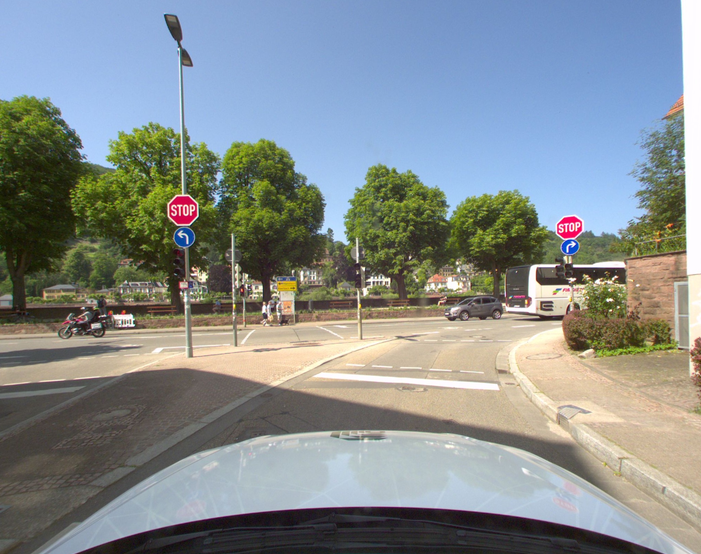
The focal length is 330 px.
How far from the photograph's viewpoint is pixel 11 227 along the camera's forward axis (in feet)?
76.4

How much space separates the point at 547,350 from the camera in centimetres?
928

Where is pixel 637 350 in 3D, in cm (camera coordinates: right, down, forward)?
(697, 175, 794)

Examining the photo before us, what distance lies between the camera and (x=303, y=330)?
1946 cm

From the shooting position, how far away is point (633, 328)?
26.7ft

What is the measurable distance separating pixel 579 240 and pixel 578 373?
28.5ft

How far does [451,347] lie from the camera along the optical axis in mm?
11288

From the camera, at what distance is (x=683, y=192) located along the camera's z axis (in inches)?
219

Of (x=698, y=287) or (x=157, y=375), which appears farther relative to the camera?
(x=157, y=375)

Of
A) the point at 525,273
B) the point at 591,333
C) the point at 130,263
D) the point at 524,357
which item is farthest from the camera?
the point at 130,263

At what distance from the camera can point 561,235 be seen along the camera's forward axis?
12993 mm

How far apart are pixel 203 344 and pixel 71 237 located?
79.8 feet

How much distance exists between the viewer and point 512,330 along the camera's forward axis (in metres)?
16.2

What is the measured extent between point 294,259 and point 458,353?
21.1m

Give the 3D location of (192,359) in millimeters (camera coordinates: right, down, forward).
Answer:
(-4480, 2327, 9424)

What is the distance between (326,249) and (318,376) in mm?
23683

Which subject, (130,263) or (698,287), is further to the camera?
(130,263)

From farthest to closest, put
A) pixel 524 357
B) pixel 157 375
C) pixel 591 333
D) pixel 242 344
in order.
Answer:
pixel 242 344 → pixel 524 357 → pixel 591 333 → pixel 157 375

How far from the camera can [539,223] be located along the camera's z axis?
37740 mm

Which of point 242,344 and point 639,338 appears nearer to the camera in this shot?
point 639,338

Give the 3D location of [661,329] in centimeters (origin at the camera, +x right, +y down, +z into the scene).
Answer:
(780, 130, 825)

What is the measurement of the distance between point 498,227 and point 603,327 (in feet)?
98.8

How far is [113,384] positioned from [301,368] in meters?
3.84
